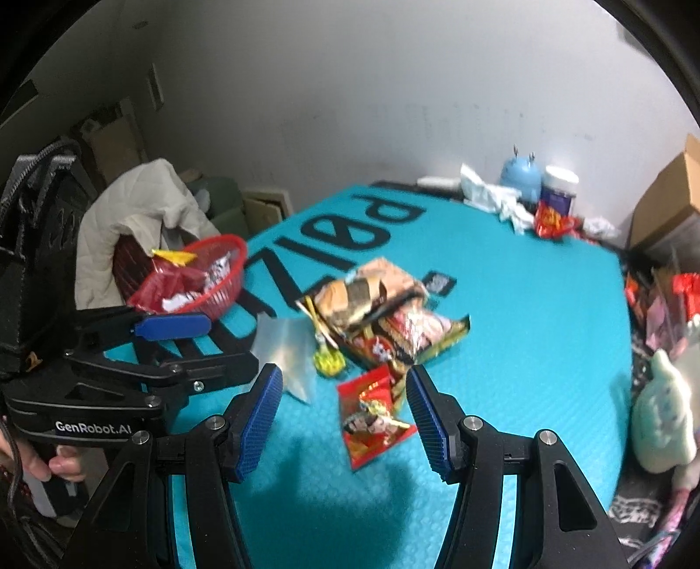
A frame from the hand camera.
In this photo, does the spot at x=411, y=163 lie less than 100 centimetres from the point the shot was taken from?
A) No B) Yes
B
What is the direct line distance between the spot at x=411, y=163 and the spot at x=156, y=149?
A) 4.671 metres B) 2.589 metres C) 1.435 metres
B
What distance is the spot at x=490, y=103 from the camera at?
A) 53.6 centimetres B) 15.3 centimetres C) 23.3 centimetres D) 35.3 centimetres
D
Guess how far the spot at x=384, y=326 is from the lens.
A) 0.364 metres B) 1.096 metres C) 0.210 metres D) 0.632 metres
C
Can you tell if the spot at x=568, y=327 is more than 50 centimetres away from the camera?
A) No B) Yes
A
